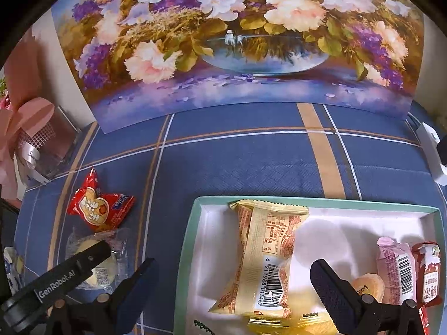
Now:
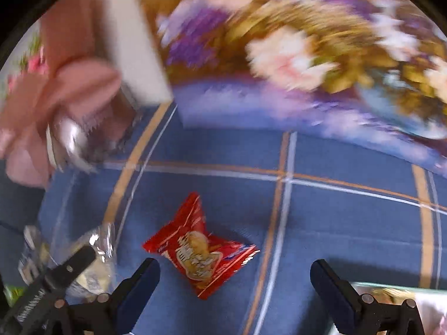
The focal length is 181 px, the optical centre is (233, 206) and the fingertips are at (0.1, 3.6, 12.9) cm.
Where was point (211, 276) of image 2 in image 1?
[105, 223]
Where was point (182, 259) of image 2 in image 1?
[81, 207]
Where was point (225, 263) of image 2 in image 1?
[116, 213]
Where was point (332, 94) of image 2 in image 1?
[187, 73]
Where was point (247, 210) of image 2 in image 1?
[134, 175]
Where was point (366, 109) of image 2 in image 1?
[218, 72]
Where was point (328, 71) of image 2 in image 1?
[177, 58]
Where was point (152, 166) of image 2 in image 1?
[84, 166]
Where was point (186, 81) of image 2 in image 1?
[97, 101]
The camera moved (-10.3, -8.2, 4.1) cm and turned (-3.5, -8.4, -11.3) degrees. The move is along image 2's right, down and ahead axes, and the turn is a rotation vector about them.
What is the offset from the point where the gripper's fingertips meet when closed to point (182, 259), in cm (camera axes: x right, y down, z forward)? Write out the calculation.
Same point in image 1: (81, 207)
Lens distortion: too large to triangulate
Depth ~ 13.1 cm
Right of the camera ~ -3.9 cm
Down from the camera ~ 4.1 cm
Offset = (right, down, depth) - fingertips = (-3.9, 4.1, 13.1) - (0.1, 3.6, 12.9) = (-4.0, 0.5, 0.2) cm
If I closed now, would that point be between the fingertips? maybe
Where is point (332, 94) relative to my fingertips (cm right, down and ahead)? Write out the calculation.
Same point in image 1: (187, 73)
Lens distortion: too large to triangulate
Depth ~ 14.5 cm
Right of the camera ~ 10.5 cm
Down from the camera ~ -11.9 cm
Offset = (right, down, depth) - fingertips = (10.5, -11.9, 14.5) - (0.1, 3.6, 12.9) = (10.4, -15.5, 1.6) cm
If I closed now, would that point be between the fingertips? no
